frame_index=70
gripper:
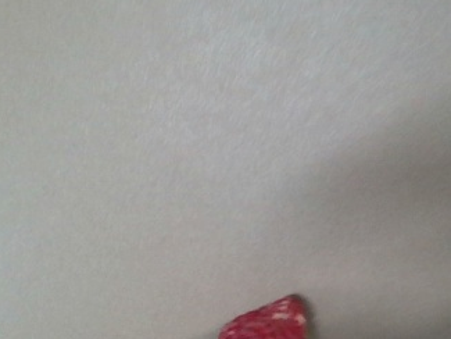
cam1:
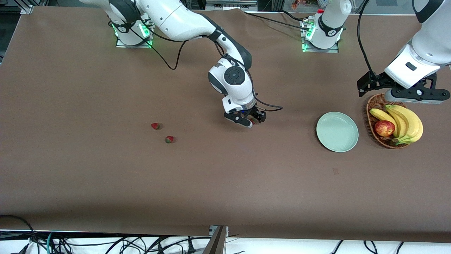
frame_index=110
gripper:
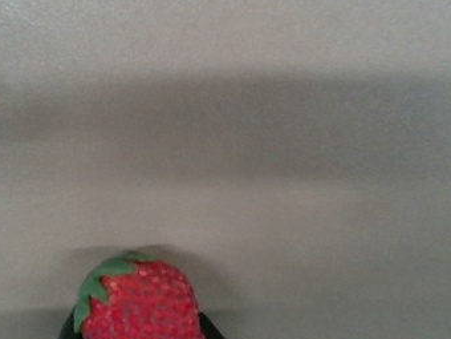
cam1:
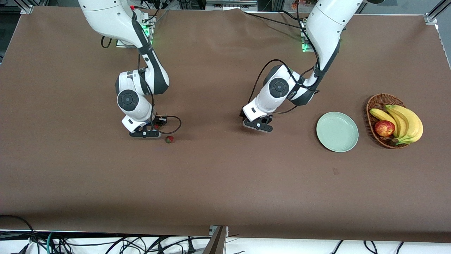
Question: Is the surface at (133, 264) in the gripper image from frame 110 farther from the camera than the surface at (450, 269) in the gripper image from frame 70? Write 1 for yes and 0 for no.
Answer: 0

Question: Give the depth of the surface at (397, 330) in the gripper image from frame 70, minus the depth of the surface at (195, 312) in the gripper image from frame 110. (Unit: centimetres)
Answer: 4.2

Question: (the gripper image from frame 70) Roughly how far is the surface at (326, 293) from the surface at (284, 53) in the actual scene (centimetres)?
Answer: 8.5

